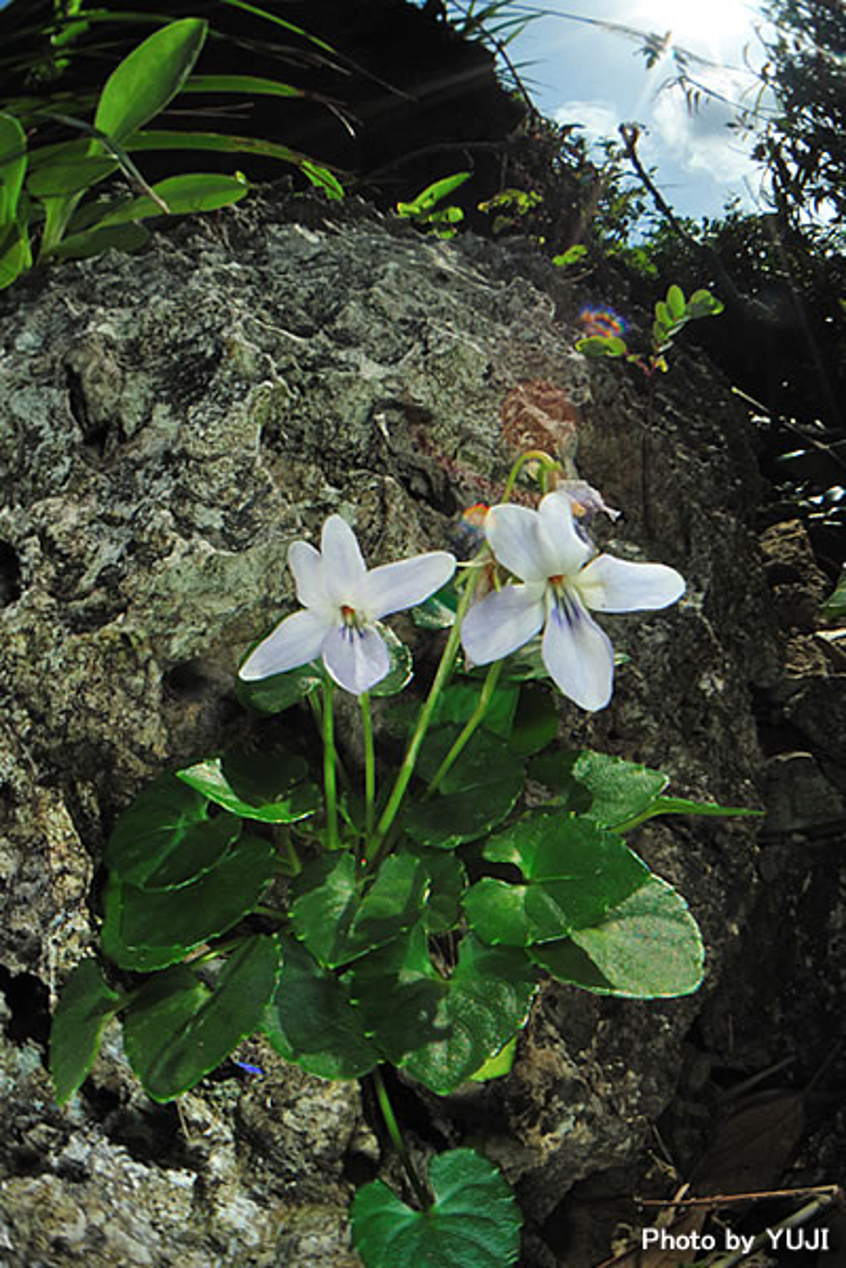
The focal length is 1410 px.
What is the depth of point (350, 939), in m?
0.169
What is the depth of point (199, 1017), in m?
0.168
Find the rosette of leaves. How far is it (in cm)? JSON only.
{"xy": [388, 907], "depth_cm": 17.1}
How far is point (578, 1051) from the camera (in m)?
0.201
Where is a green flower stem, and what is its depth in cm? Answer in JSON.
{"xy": [421, 725], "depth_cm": 18.3}
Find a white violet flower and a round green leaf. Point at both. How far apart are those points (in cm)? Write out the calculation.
White violet flower: pixel (559, 597), depth ≈ 16.4 cm
Round green leaf: pixel (550, 880), depth ≈ 17.6 cm
Offset across the image ≈ 3.5 cm
Depth offset = 17.6 - 16.4 = 1.2 cm
Straight-line distance = sqrt(offset across the image^2 + depth offset^2) = sqrt(3.5^2 + 1.2^2) = 3.7 cm
